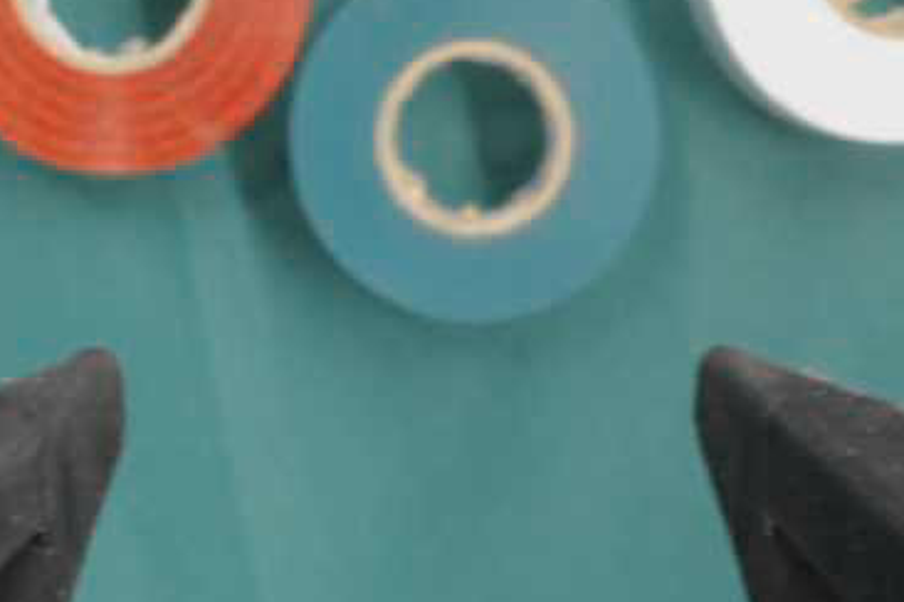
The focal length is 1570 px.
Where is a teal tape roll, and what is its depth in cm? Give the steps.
Location: (519, 16)
Edges: (292, 138), (658, 138)
Apparent size = 658 − 292 = 366 px
True size ≈ 7.0 cm
Depth = focal length × true size ÷ apparent size = 1570 × 7.0 ÷ 366 = 30.0 cm
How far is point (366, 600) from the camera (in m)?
0.333
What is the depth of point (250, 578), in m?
0.331
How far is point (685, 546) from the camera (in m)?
0.334
